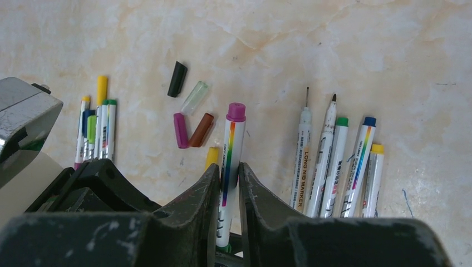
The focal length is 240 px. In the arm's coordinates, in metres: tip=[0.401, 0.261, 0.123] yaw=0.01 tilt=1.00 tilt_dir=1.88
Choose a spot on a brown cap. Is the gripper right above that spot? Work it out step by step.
Brown cap: at (198, 136)
Going straight down, the gripper lands at: (274, 162)
Offset right in the picture ≈ -0.082 m
Offset up in the picture ≈ 0.026 m
Picture right, in the arm's axes = (cos(yaw), sin(yaw)) = (cos(0.01), sin(0.01)) = (1.000, 0.010)
Picture up, in the arm's axes = (-sin(yaw), cos(yaw)) = (-0.010, 1.000)
Move = offset right × picture right + offset up × picture up = -0.082 × (1.000, 0.010) + 0.026 × (-0.010, 1.000) = (-0.082, 0.025) m
New position = tip + move = (0.401, 0.261) + (-0.082, 0.025) = (0.319, 0.286) m
Distance to move = √((-0.082)² + 0.025²) = 0.086 m
Lined up (within 0.02 m)? 0.086 ≥ 0.02, so no
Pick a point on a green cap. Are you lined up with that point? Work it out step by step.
Green cap: at (341, 122)
Going straight down, the gripper lands at: (274, 162)
Offset right in the picture ≈ 0.064 m
Offset up in the picture ≈ 0.036 m
Picture right, in the arm's axes = (cos(yaw), sin(yaw)) = (cos(0.01), sin(0.01)) = (1.000, 0.010)
Picture up, in the arm's axes = (-sin(yaw), cos(yaw)) = (-0.010, 1.000)
Move = offset right × picture right + offset up × picture up = 0.064 × (1.000, 0.010) + 0.036 × (-0.010, 1.000) = (0.064, 0.037) m
New position = tip + move = (0.401, 0.261) + (0.064, 0.037) = (0.465, 0.298) m
Distance to move = √(0.064² + 0.037²) = 0.074 m
Lined up (within 0.02 m)? 0.074 ≥ 0.02, so no
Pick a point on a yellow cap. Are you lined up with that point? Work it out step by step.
Yellow cap: at (102, 80)
Going straight down, the gripper lands at: (274, 162)
Offset right in the picture ≈ -0.241 m
Offset up in the picture ≈ 0.107 m
Picture right, in the arm's axes = (cos(yaw), sin(yaw)) = (cos(0.01), sin(0.01)) = (1.000, 0.010)
Picture up, in the arm's axes = (-sin(yaw), cos(yaw)) = (-0.010, 1.000)
Move = offset right × picture right + offset up × picture up = -0.241 × (1.000, 0.010) + 0.107 × (-0.010, 1.000) = (-0.242, 0.105) m
New position = tip + move = (0.401, 0.261) + (-0.242, 0.105) = (0.159, 0.366) m
Distance to move = √((-0.242)² + 0.105²) = 0.264 m
Lined up (within 0.02 m)? 0.264 ≥ 0.02, so no
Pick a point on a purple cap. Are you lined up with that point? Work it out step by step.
Purple cap: at (236, 110)
Going straight down, the gripper lands at: (274, 162)
Offset right in the picture ≈ 0.012 m, after correcting for the viewing angle (in raw pixels, the point is left of the landing spot)
Offset up in the picture ≈ 0.032 m
Picture right, in the arm's axes = (cos(yaw), sin(yaw)) = (cos(0.01), sin(0.01)) = (1.000, 0.010)
Picture up, in the arm's axes = (-sin(yaw), cos(yaw)) = (-0.010, 1.000)
Move = offset right × picture right + offset up × picture up = 0.012 × (1.000, 0.010) + 0.032 × (-0.010, 1.000) = (0.012, 0.032) m
New position = tip + move = (0.401, 0.261) + (0.012, 0.032) = (0.413, 0.293) m
Distance to move = √(0.012² + 0.032²) = 0.034 m
Lined up (within 0.02 m)? 0.034 ≥ 0.02, so no
